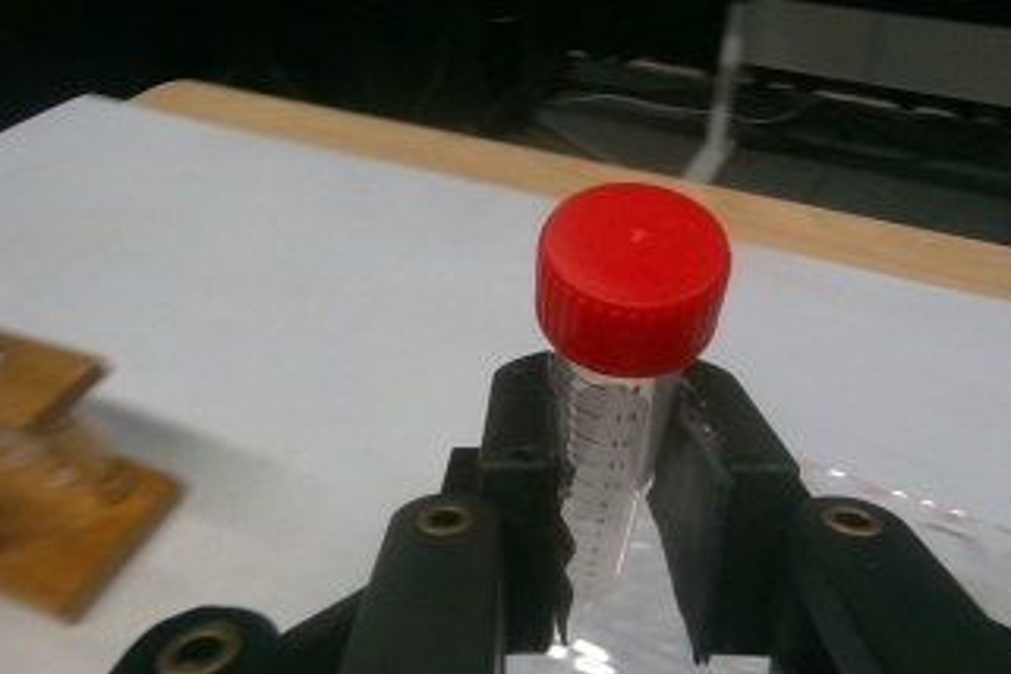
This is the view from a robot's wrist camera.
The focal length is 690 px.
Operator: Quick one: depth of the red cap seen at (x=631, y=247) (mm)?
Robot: About 65 mm
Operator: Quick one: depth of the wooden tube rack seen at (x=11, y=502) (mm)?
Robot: About 288 mm
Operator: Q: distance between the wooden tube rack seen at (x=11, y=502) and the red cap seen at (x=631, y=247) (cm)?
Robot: About 32.9 cm
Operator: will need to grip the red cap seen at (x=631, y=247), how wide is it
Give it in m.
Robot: About 0.018 m
